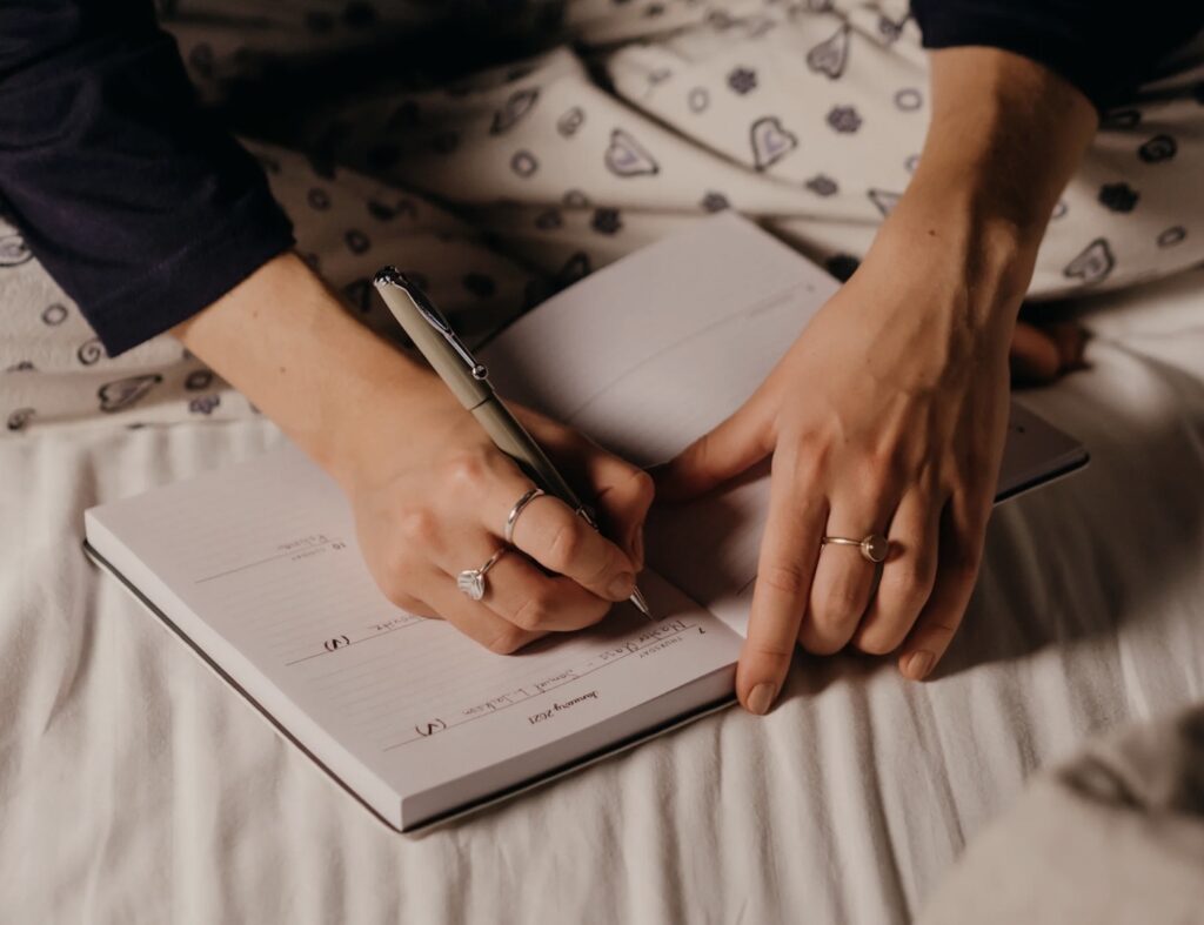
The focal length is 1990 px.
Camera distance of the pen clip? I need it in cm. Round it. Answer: 56
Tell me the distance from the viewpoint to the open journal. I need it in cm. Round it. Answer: 57
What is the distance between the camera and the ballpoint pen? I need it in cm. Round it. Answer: 57
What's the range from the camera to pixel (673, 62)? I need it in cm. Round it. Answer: 79
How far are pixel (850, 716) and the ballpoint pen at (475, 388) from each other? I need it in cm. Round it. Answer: 14
